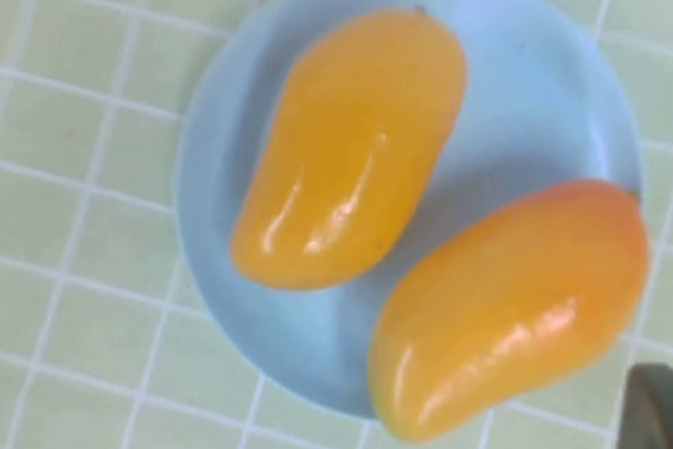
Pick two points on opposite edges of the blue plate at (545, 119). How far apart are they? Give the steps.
True span ~ 19.5 cm
Edges: (206, 304), (558, 10)
Apparent span = sqrt((558 - 206)**2 + (304 - 10)**2) = 459 px
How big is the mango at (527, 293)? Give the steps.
True span ~ 11.4 cm
Edges: (367, 367), (647, 239)
Apparent span = sqrt((647 - 367)**2 + (367 - 239)**2) = 308 px
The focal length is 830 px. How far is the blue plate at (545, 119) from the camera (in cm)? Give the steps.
Distance = focal length * true span / apparent span = 830 * 19.5 / 459 = 35.3 cm
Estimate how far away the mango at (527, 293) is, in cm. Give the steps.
Distance = focal length * true span / apparent span = 830 * 11.4 / 308 = 30.7 cm
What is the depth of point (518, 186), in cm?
35.9
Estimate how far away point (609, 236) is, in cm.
30.4
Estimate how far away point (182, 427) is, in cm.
36.3
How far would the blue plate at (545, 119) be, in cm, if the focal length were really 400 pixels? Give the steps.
Distance = focal length * true span / apparent span = 400 * 19.5 / 459 = 17.0 cm
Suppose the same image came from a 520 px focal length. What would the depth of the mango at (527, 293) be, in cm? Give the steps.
Distance = focal length * true span / apparent span = 520 * 11.4 / 308 = 19.2 cm
